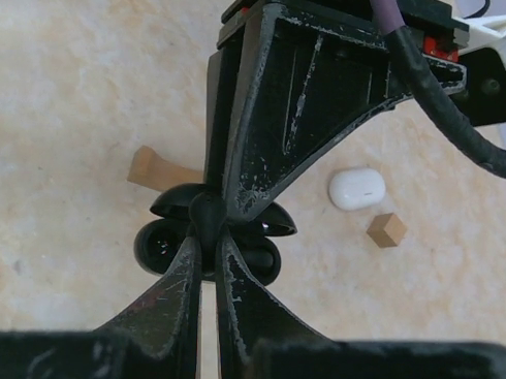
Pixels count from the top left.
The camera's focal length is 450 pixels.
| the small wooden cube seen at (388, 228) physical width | 3.4 cm |
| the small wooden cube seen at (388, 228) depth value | 45.3 cm |
